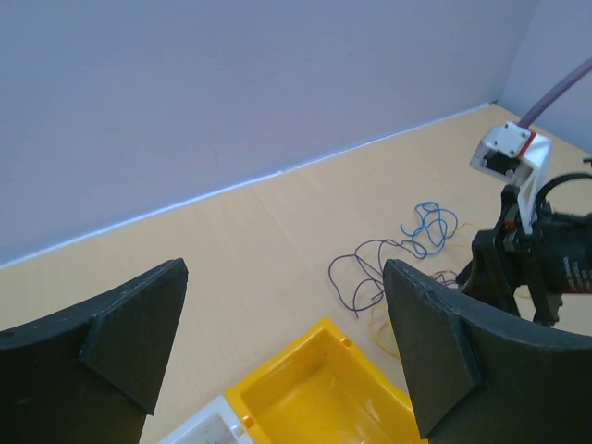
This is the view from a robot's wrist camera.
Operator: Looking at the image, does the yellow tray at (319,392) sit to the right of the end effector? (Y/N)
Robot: Y.
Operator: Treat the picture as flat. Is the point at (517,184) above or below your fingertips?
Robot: The point at (517,184) appears above the fingertips in the picture.
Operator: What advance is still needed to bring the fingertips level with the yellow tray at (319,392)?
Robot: The yellow tray at (319,392): 2.1 cm.
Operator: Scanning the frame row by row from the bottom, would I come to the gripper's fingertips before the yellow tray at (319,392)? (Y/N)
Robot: N.
